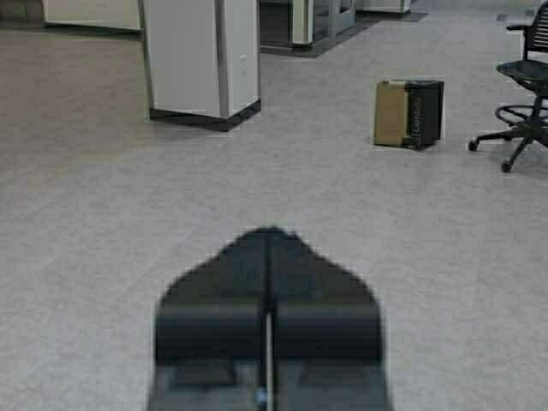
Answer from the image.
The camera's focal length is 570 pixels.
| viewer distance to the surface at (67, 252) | 2.46 m. |
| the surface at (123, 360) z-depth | 1.84 m. |
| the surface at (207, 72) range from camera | 3.69 m. |
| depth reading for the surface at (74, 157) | 3.44 m. |
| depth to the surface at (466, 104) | 4.42 m. |
